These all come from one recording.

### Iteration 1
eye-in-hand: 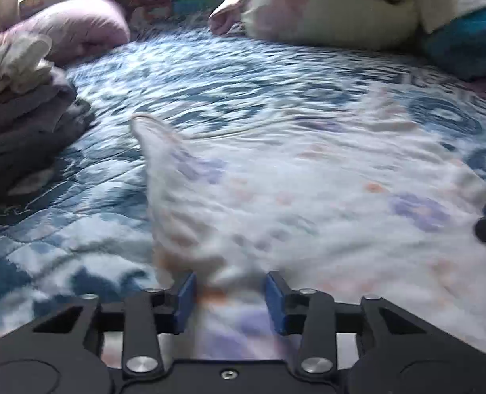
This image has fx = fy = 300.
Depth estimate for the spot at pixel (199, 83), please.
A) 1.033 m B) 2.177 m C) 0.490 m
C)

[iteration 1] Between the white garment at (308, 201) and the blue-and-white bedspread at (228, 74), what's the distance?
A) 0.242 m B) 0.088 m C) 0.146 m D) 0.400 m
D)

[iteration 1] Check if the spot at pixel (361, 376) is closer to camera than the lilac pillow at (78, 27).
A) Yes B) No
A)


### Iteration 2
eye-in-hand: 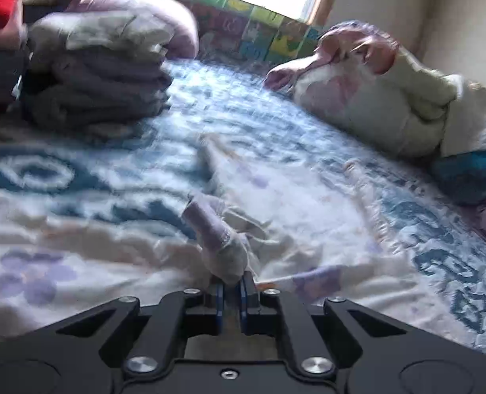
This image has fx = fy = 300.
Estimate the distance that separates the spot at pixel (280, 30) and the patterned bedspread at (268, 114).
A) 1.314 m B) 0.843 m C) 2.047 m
A)

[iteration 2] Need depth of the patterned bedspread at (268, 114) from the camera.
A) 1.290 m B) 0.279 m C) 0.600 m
C)


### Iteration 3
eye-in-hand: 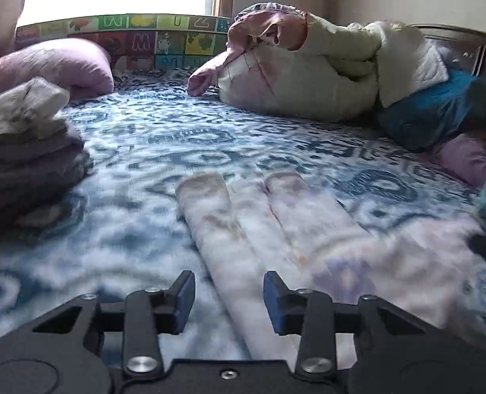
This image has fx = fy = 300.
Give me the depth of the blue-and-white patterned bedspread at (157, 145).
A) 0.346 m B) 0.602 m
B)

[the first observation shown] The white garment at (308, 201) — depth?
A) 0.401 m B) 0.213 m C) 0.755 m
B)

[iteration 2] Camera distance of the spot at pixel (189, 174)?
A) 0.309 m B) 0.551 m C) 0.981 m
A)

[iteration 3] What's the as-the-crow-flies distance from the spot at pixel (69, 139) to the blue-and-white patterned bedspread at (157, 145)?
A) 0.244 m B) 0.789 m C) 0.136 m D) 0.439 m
A)

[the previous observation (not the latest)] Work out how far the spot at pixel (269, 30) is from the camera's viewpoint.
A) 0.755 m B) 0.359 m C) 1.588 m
C)

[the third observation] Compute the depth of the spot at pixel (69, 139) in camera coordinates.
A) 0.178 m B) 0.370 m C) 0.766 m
B)

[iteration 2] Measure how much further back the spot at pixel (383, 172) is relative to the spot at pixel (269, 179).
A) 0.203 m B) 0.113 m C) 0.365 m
A)

